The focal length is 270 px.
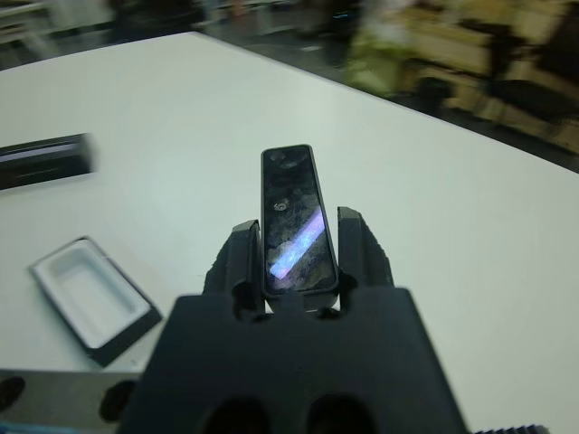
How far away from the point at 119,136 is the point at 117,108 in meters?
0.094

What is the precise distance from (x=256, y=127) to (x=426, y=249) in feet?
1.023

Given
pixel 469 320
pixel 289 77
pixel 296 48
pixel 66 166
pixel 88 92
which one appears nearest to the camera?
pixel 469 320

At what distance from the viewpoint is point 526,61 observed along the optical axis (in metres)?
1.673

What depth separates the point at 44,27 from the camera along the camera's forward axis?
2.326 metres

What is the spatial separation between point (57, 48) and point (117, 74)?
2.859m

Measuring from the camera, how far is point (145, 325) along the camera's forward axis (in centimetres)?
19.8

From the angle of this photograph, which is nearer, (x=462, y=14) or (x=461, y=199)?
(x=461, y=199)

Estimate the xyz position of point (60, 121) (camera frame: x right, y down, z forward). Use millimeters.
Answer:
(-363, -168, 400)

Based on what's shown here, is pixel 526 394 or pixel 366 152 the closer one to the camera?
pixel 526 394

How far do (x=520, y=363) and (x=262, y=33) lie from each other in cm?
396.7

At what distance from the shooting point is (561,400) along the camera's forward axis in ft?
0.621

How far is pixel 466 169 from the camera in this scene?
38.5 cm

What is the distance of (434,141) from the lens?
43.4 cm

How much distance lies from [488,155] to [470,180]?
0.286 ft

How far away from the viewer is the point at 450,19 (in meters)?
1.912

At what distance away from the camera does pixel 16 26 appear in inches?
87.02

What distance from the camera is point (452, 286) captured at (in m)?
0.252

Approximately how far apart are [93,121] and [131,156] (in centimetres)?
12.8

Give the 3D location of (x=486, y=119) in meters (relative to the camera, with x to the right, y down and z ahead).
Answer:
(1.417, -0.849, 2.017)

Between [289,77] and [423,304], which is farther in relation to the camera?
[289,77]

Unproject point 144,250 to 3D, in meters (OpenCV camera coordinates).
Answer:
(-0.148, 0.017, 0.256)

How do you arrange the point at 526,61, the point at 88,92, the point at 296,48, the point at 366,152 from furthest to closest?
the point at 296,48, the point at 526,61, the point at 88,92, the point at 366,152
